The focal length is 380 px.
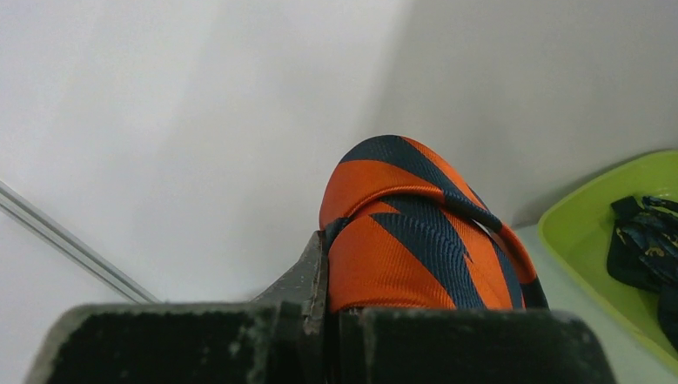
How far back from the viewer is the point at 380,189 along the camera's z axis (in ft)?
0.372

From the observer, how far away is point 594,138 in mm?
602

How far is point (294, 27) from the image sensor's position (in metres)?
0.511

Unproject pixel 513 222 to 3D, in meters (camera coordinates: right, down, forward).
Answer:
(0.333, 0.058, 0.717)

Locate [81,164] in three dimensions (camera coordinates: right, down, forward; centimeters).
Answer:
(-46.4, -5.0, 66.4)

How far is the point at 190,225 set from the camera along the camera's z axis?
0.754m

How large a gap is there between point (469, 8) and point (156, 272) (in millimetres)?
811

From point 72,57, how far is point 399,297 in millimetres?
652

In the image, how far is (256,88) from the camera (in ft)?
1.862

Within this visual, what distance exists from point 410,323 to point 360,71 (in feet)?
1.793

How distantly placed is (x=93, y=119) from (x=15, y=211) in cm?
29.0

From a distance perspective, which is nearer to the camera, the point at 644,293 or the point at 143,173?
the point at 644,293

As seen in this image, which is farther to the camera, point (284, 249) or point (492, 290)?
point (284, 249)

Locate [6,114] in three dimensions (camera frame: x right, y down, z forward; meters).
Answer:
(-0.547, -0.127, 0.605)

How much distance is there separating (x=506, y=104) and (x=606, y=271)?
0.300 metres

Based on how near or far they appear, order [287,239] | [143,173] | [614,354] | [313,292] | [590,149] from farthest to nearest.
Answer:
1. [287,239]
2. [143,173]
3. [590,149]
4. [614,354]
5. [313,292]

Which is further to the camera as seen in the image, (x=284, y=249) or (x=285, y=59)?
(x=284, y=249)

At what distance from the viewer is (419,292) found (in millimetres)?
85

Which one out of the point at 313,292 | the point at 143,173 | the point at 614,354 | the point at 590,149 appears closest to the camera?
the point at 313,292

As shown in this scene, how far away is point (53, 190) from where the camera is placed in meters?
0.705

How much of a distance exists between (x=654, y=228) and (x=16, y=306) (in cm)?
108.3

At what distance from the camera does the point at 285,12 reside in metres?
0.500

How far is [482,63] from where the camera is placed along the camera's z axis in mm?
533
